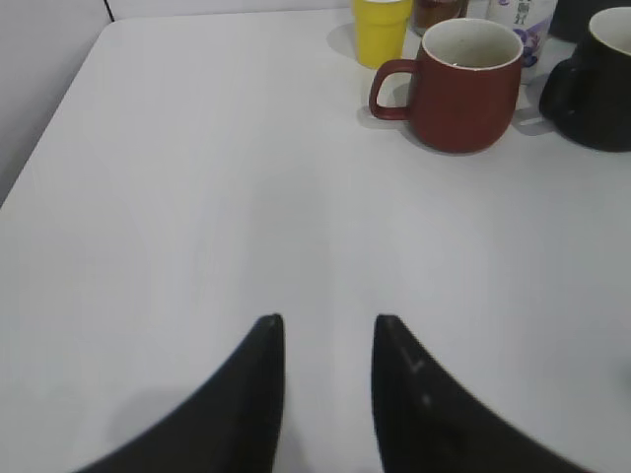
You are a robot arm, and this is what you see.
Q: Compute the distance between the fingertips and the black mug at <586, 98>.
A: 36.6 cm
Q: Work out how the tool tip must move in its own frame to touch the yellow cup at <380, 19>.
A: Right 5.6 cm, then up 8.8 cm, then forward 40.0 cm
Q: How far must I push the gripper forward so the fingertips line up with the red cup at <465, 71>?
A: 27.3 cm
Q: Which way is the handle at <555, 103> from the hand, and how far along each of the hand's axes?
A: Right 18.8 cm, then up 2.2 cm, then forward 30.2 cm
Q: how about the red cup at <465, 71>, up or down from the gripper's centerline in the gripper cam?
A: Up
